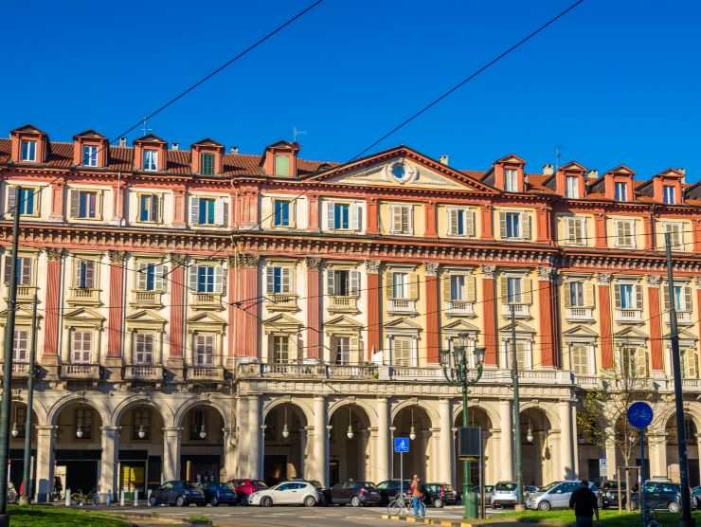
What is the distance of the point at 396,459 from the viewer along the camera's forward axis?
67875 mm

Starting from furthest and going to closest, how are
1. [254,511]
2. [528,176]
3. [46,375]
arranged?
[528,176] → [46,375] → [254,511]

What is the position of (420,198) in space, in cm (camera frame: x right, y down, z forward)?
(432, -402, 7019)

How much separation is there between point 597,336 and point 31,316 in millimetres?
34898

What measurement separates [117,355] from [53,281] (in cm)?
569

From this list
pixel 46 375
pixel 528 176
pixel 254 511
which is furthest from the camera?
pixel 528 176

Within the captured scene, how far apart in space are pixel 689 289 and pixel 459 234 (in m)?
16.5

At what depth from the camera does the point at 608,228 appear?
74.4m

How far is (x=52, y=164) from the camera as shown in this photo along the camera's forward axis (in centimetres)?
6631

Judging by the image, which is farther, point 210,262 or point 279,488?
point 210,262

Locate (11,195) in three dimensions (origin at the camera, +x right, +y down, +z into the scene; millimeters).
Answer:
(-19572, -3914, 65438)

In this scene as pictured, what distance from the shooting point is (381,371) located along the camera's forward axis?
65.4m

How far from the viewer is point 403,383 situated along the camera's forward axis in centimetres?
6569

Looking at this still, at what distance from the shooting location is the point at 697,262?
245ft

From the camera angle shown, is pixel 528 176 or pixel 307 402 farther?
pixel 528 176

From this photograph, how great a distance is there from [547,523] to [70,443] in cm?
3566

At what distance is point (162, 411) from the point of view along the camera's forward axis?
65.0 m

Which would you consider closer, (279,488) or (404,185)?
(279,488)

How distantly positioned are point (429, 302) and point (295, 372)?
33.3ft

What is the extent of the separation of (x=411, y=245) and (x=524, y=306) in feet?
27.2

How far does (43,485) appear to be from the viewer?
61.8 meters

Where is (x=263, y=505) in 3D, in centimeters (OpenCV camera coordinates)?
(-434, 1212, 5672)

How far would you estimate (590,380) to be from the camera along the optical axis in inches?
2790
